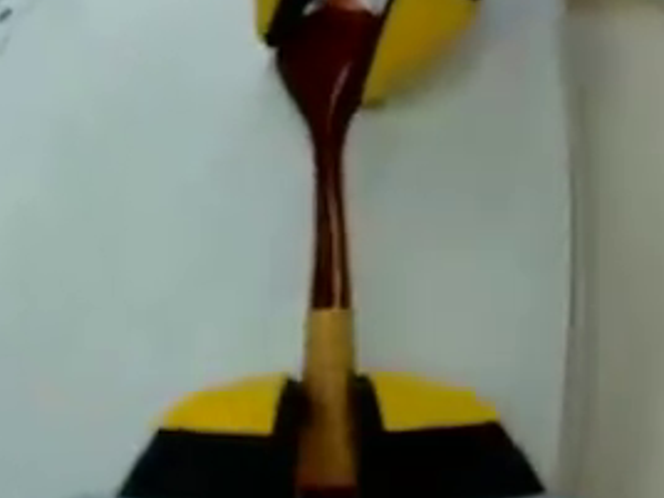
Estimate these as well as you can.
**Out of the white table at [95, 204] and the spot at pixel [323, 253], which is closer in?**
the spot at pixel [323, 253]

**From where this photo was taken, how far away is the spot at pixel [603, 318]?**
12.4 cm

**The white table at [95, 204] is how far from the spot at pixel [603, 318]?**
16.1 cm

**Let me know the depth of the spot at pixel [164, 397].**
13.5 cm

**Please report the distance between the lens and the spot at pixel [558, 3].**
17.0 cm

